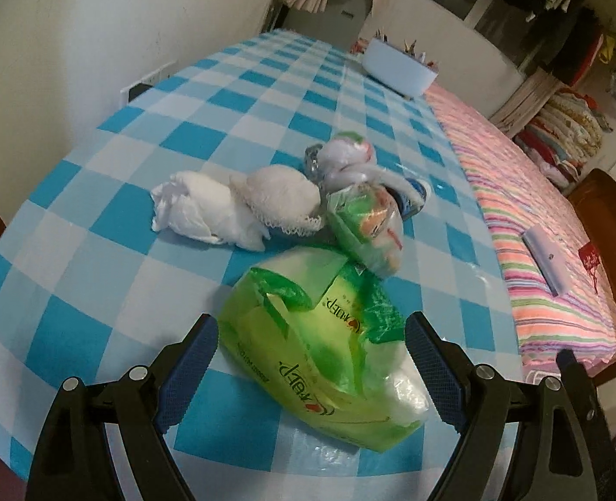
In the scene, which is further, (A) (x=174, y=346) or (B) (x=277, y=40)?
(B) (x=277, y=40)

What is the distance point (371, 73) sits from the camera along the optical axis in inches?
23.55

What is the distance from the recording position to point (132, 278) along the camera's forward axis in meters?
0.151

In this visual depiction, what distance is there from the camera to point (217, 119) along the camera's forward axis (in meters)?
0.275

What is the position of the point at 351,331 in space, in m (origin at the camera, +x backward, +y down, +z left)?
(-0.152, 0.047, -0.025)

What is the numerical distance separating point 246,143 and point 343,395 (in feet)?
0.824

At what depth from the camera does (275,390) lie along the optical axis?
0.412 feet

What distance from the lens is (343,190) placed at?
0.189m

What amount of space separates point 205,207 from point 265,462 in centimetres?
16.2

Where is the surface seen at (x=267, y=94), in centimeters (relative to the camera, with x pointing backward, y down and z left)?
(-35.0, -23.3, 6.1)

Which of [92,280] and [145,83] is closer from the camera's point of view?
[92,280]

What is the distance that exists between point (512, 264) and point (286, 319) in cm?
42.8

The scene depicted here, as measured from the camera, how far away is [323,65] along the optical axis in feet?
1.790

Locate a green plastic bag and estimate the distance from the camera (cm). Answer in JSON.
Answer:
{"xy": [326, 354], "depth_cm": 13.2}

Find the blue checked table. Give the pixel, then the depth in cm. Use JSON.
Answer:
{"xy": [91, 267], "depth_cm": 14.1}

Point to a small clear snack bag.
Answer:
(370, 228)

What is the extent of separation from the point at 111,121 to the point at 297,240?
10.06 inches

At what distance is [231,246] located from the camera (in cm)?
19.3

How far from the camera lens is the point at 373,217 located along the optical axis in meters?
0.181

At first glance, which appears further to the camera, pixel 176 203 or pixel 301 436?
pixel 176 203

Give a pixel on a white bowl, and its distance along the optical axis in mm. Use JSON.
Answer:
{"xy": [400, 71], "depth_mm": 551}
